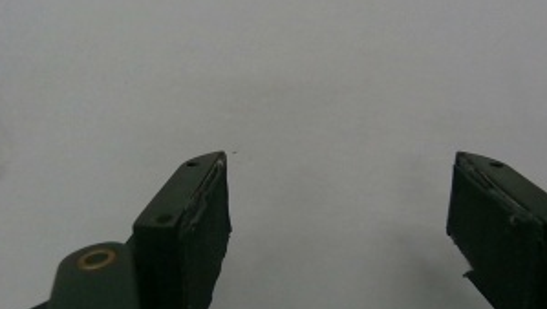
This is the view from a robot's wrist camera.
I want to know how far the spot at column 35, row 284 is from the camera. [metres] Digits only.
0.119
What's the camera depth reading for the spot at column 319, row 169, in metres? Digits only.
0.135
The spot at column 280, row 236 and the spot at column 460, row 4: which of them is farther from the lens?
spot at column 460, row 4
